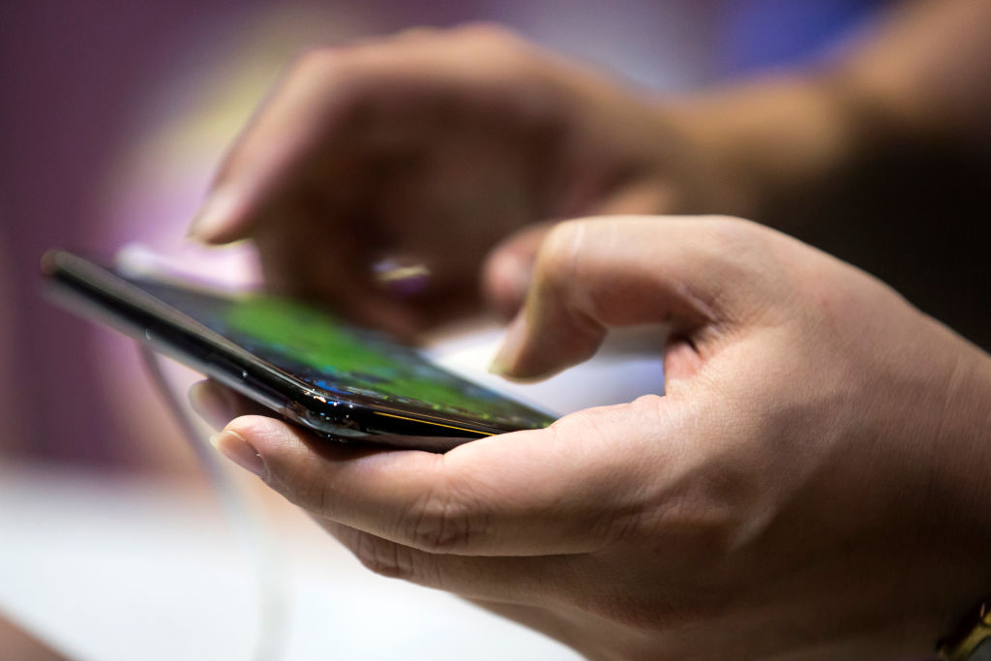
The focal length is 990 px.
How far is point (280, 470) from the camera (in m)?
0.18
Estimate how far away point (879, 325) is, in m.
0.22
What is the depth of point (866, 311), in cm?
21.7
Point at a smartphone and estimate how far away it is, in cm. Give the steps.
Position in the image: (291, 357)
Endpoints: (42, 270), (545, 424)
Span in pixels = sqrt((545 - 42)^2 + (424 - 270)^2) = 526 px
Actual span: about 11.5 cm
Distance from the camera = focal length * actual span / span in pixels = 990 * 11.5 / 526 = 21.6 cm
